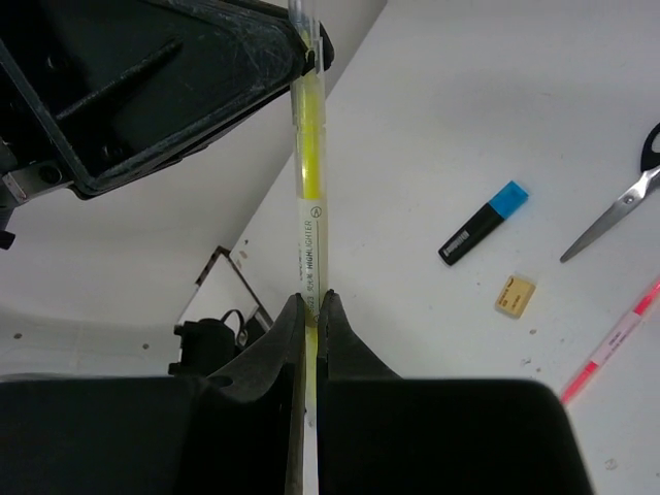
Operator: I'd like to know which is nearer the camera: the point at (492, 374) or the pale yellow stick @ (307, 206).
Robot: The pale yellow stick @ (307, 206).
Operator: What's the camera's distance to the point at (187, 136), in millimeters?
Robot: 122 mm.
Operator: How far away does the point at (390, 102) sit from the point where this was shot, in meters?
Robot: 0.605 m.
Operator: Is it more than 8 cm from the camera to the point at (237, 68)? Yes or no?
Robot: Yes.
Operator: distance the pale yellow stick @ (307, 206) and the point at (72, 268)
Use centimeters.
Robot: 72.4 cm.
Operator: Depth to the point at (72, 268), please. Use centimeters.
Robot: 69.5 cm.
